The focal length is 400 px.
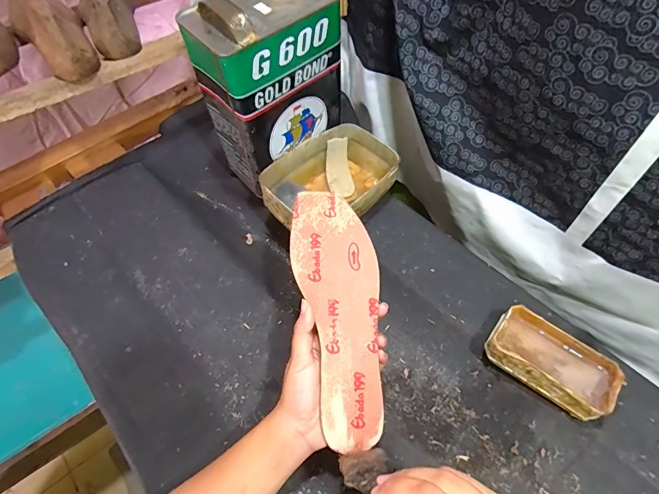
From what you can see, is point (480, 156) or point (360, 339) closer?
point (360, 339)

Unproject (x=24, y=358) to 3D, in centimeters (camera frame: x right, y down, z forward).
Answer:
(-55.7, 20.4, 72.6)

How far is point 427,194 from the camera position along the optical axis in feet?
2.915

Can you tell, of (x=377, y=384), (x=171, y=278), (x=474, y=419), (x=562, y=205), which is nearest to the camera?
(x=377, y=384)

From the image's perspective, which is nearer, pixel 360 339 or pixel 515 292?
pixel 360 339

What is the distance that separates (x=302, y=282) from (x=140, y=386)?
0.238m

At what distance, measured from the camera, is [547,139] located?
54.6 centimetres

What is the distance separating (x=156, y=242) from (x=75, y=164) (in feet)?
0.735

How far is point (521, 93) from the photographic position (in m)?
0.538

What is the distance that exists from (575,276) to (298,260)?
0.498m

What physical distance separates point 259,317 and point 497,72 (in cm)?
46.1

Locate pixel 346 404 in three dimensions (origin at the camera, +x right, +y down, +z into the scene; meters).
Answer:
(0.015, 0.138, 0.348)

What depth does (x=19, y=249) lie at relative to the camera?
0.567 meters

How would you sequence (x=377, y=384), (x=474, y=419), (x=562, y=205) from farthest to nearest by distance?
(x=562, y=205) > (x=474, y=419) > (x=377, y=384)

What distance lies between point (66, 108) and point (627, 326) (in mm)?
1206

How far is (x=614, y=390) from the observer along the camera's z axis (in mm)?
405

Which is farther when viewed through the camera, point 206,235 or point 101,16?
point 206,235

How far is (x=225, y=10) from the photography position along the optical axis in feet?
1.321

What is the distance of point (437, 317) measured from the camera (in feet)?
1.635

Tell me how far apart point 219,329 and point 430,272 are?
0.279 m

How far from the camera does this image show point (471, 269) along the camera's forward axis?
0.521 meters

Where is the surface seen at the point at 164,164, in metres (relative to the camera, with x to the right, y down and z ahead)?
(-0.270, -0.135, 0.647)

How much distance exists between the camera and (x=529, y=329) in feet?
1.535
